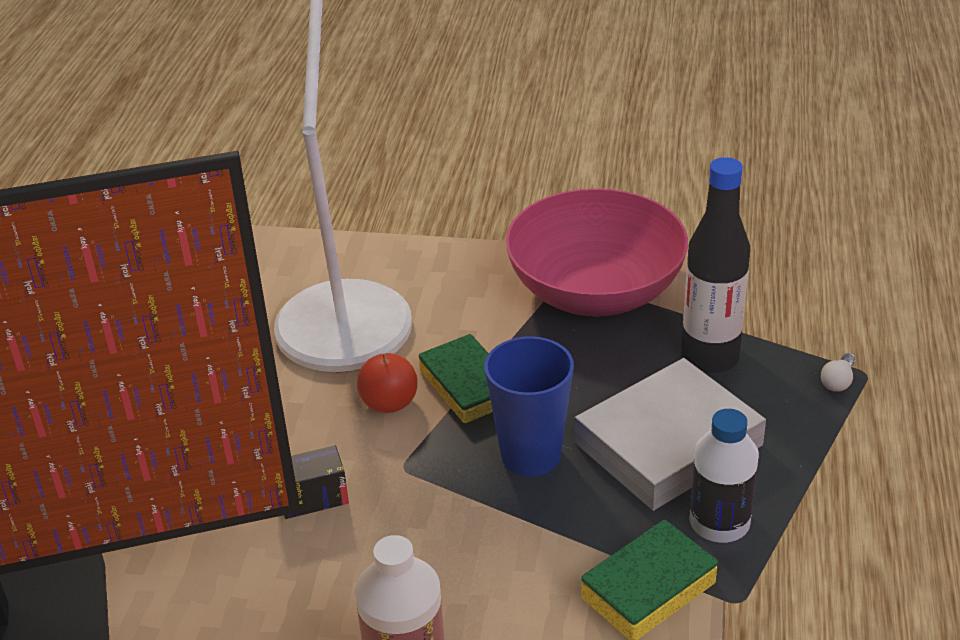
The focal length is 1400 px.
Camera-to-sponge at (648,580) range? 1.18m
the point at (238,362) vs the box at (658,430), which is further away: the box at (658,430)
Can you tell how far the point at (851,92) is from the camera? 3.34m
